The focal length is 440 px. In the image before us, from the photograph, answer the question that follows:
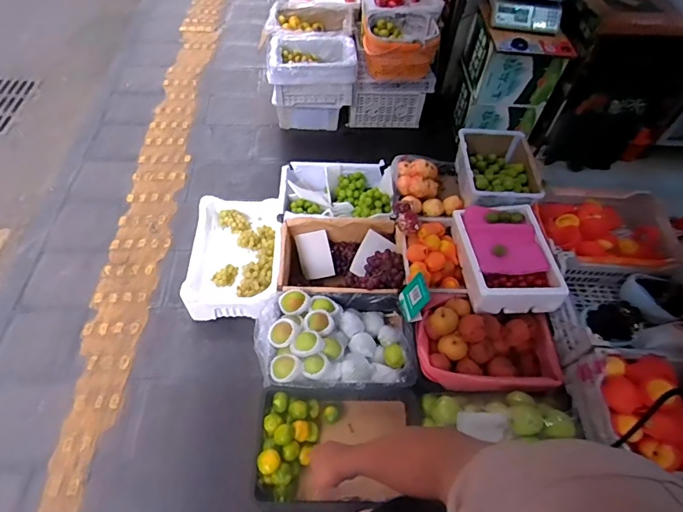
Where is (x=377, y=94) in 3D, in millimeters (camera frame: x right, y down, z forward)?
(196, -876, 2362)

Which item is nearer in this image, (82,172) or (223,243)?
(223,243)

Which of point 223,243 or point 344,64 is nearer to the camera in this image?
point 223,243

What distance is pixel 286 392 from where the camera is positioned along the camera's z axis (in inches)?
54.74

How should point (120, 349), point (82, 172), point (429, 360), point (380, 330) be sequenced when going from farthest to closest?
point (82, 172), point (120, 349), point (380, 330), point (429, 360)

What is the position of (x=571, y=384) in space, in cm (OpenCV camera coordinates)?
(74.6, 41.8, 141.5)

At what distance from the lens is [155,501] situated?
1.435m

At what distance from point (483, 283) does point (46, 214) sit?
6.900 feet

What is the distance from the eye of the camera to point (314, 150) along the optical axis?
100.26 inches

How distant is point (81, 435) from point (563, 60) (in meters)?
2.651

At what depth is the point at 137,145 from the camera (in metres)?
2.361

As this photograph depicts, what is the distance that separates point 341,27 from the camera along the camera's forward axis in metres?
2.492

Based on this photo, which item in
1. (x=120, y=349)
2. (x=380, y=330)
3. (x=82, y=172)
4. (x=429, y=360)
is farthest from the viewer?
(x=82, y=172)

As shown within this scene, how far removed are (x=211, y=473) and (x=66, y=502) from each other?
459 mm

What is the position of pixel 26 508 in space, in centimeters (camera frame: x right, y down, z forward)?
(-101.9, 81.7, 140.7)

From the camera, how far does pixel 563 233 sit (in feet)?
5.595

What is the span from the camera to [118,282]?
188.8 cm

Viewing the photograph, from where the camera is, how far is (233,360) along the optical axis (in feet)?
5.582

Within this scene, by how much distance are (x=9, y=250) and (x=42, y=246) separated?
0.227 meters

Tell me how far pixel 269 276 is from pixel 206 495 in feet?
2.625

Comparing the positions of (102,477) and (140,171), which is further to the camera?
(140,171)

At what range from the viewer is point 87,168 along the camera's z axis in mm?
2207

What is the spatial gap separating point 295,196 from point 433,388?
939 mm
